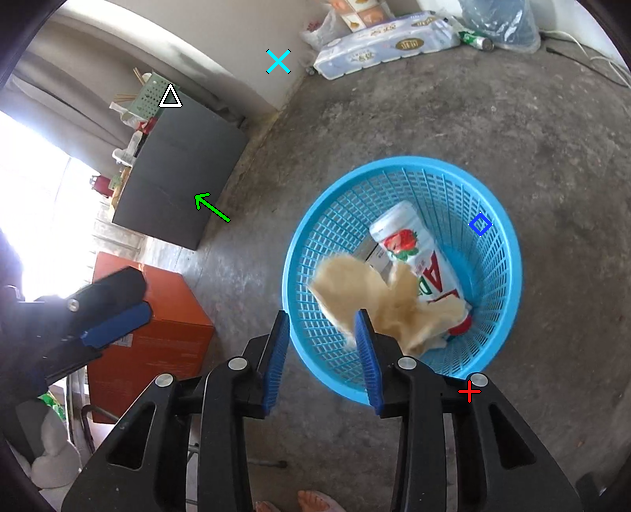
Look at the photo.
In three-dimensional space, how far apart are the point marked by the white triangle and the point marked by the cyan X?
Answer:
458 mm
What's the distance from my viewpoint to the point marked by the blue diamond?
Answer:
220 mm
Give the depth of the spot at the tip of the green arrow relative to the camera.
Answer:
863 mm
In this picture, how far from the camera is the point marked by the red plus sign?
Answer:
58 mm
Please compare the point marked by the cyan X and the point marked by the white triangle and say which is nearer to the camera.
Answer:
The point marked by the white triangle
